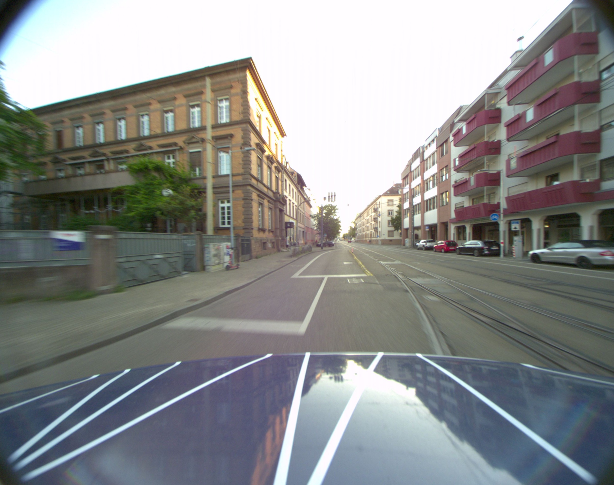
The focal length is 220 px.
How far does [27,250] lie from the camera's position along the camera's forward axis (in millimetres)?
5419

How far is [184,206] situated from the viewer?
12.7 metres

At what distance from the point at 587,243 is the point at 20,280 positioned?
21.9 metres

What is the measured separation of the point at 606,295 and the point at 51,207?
39.5 m

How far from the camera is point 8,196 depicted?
20300 mm

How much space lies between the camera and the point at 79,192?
18.2m

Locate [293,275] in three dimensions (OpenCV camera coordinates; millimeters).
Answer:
(-781, 1577, 11296)

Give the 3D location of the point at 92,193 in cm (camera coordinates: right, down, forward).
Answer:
(-1803, -433, 1804)

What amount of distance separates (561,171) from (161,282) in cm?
2370

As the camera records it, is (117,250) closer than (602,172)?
Yes

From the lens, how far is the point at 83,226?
15482mm

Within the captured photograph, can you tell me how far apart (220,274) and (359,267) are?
7.95 meters

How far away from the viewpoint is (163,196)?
45.9 feet

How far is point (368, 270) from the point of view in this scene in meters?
12.1

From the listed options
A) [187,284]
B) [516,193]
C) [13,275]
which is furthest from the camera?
[516,193]

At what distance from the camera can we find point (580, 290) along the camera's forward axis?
6678 millimetres

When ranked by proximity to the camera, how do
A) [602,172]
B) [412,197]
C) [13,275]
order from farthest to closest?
1. [412,197]
2. [602,172]
3. [13,275]

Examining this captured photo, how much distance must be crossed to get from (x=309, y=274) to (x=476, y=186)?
19177 millimetres

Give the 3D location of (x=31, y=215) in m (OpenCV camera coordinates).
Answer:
(-27.69, -2.93, 21.58)

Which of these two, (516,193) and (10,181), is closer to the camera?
(10,181)

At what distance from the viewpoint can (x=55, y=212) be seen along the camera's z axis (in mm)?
18780

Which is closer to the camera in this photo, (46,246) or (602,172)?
(46,246)

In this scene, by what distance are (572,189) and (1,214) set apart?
4343cm
